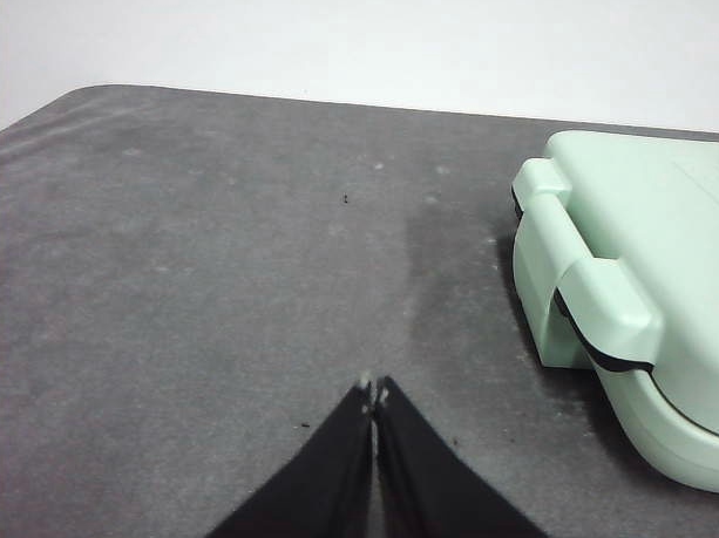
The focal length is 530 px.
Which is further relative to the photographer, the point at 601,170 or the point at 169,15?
the point at 169,15

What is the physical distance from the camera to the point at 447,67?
0.66 meters

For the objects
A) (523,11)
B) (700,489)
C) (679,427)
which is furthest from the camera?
(523,11)

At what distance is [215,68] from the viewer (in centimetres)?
66.6

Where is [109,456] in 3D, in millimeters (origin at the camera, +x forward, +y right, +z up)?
(238, -109, -82)

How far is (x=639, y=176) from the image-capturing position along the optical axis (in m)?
0.31

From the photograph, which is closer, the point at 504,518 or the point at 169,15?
the point at 504,518

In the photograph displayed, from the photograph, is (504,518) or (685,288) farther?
(685,288)

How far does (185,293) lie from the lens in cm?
33.7

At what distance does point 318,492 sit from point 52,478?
0.20 metres

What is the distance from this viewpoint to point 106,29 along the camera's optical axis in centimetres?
64.4

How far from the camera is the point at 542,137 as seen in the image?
0.63 metres

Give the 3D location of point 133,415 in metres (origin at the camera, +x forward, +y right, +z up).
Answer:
(0.257, -0.107, -0.069)

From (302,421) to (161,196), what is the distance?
0.26m

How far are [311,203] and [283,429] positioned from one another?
0.23m

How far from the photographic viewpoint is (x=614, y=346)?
0.22m

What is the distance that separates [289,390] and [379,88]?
0.50 m

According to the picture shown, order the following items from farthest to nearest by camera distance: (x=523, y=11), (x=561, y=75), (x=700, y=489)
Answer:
(x=561, y=75) → (x=523, y=11) → (x=700, y=489)

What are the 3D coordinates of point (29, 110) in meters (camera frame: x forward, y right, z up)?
(0.700, -0.424, 0.204)

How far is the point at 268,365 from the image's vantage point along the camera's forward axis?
289mm

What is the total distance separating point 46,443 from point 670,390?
0.26m

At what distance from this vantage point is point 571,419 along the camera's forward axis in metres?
0.27

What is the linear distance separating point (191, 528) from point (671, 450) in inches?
7.58
